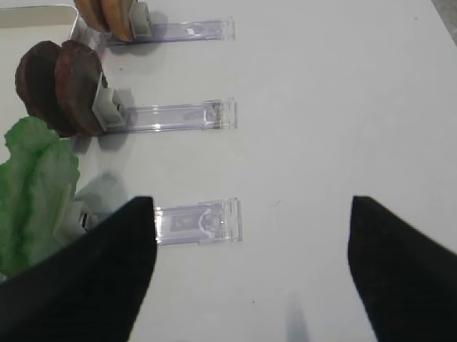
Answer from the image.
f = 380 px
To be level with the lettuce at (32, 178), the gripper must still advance 0.103 metres.
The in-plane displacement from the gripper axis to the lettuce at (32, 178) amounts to 0.131 metres to the left and 0.037 metres down.
